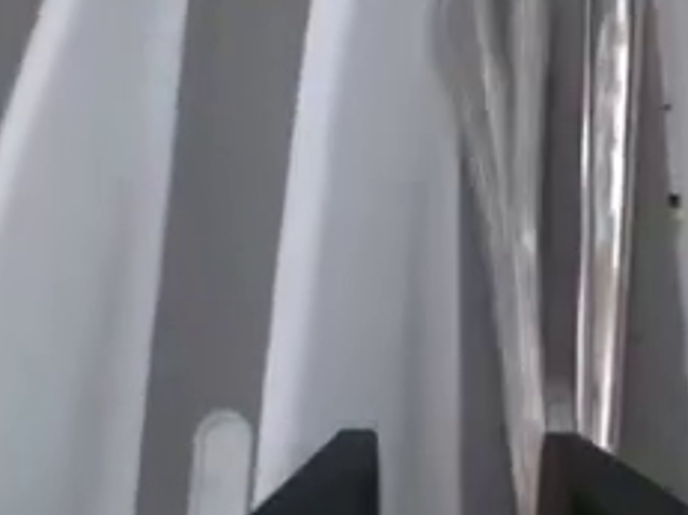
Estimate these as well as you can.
The extra depth of point (147, 373) over point (686, 120) is 3.4 centimeters.
In this photo, of the spoon at (504, 314) and point (204, 254), the more distant one is point (204, 254).
Measured in 3D, the distance from the spoon at (504, 314) to point (686, 120) is 3.9 centimeters.
The range from the camera to point (254, 308) is 17.2 centimeters.
Point (55, 99) lies at a distance from point (201, 64) of about 3.0 centimeters.
In this photo, of point (201, 64) and point (561, 168), the one closer to the camera is point (561, 168).
